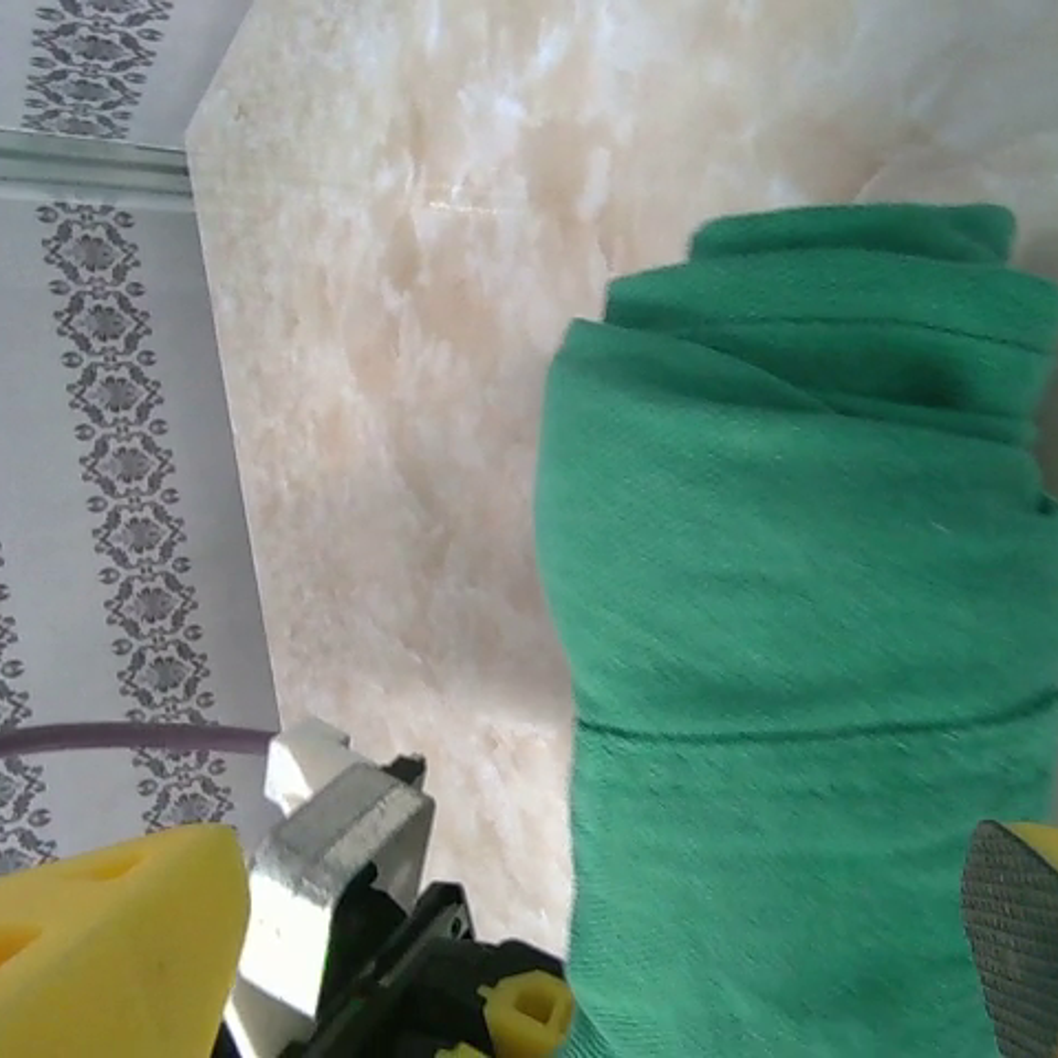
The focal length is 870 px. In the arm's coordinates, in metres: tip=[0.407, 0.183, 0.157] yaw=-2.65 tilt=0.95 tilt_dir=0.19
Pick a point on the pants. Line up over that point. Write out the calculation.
Pants: pixel (805, 640)
Spot straight below the gripper: (1009, 691)
Gap right in the picture ≈ -0.020 m
Gap up in the picture ≈ 0.009 m
Picture right, in the arm's axes = (cos(yaw), sin(yaw)) = (cos(-2.65), sin(-2.65)) = (-0.882, -0.472)
Picture up, in the arm's axes = (-sin(yaw), cos(yaw)) = (0.472, -0.882)
Move = gap right × picture right + gap up × picture up = -0.020 × (-0.882, -0.472) + 0.009 × (0.472, -0.882) = (0.022, 0.002) m
Target = tip + move = (0.407, 0.183) + (0.022, 0.002) = (0.429, 0.185) m
Distance to move = √(0.022² + 0.002²) = 0.022 m
Lined up before the move (within 0.02 m)? 0.022 ≥ 0.02, so no
